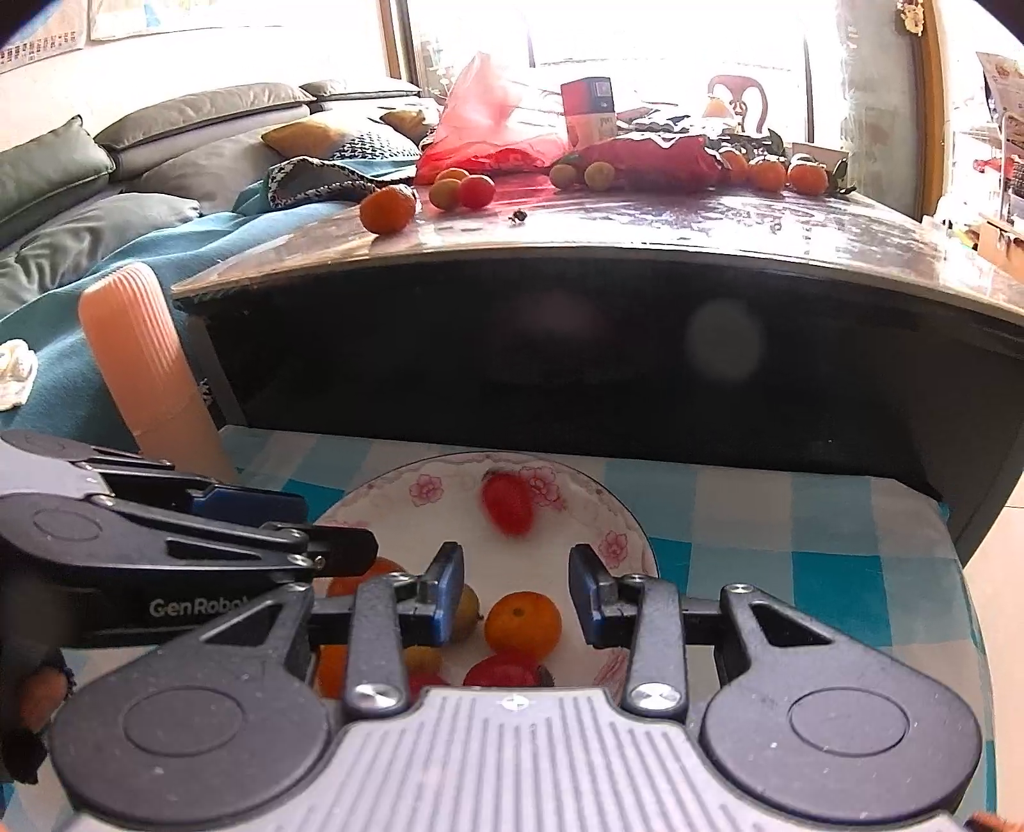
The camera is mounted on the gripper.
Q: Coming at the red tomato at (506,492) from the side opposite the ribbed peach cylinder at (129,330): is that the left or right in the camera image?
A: Right.
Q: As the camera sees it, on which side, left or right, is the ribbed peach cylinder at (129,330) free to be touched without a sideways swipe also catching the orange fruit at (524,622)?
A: Left.
